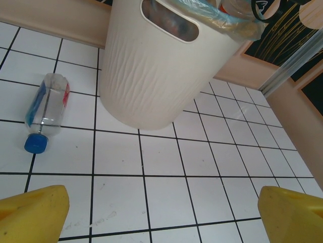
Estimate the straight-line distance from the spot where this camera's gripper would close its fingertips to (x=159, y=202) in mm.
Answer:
315

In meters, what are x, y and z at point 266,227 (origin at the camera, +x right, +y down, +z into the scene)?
(0.047, 0.047, 0.089)

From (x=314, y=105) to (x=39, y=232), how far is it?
2.989ft

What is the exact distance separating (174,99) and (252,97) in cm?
55.1

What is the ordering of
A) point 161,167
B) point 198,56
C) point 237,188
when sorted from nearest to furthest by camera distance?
point 198,56, point 161,167, point 237,188

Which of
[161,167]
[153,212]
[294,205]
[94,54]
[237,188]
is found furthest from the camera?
[94,54]

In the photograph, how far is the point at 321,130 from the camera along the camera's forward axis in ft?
2.308

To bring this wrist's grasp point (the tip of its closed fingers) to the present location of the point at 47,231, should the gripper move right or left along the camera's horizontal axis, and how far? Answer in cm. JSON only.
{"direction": "left", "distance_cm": 4.7}

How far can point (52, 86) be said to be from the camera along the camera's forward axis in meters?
0.381

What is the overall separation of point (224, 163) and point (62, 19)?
59.5 cm

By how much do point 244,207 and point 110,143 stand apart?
0.337 m

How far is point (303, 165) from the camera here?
662mm

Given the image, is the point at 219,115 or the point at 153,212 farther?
the point at 219,115

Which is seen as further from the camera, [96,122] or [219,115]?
[219,115]

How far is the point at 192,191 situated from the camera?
429mm

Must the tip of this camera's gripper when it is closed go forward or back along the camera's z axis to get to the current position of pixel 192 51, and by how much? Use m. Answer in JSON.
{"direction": "forward", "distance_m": 0.204}

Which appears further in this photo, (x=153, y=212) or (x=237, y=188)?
(x=237, y=188)

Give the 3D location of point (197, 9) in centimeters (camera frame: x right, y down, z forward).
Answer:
(4.6, -14.0, 24.5)

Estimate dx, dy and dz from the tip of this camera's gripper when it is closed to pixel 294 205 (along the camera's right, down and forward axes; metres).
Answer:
(0.047, -0.005, -0.023)

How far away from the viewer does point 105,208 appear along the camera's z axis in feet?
1.115

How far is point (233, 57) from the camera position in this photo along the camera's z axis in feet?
2.484

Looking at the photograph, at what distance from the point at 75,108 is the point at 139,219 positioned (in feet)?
0.872

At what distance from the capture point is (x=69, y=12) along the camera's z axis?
54.6 centimetres

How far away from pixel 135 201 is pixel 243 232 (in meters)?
0.244

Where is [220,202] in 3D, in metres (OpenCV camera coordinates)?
(0.134, 0.177, 0.441)

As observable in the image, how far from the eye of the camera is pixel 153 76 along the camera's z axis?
343mm

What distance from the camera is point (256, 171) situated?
55.1cm
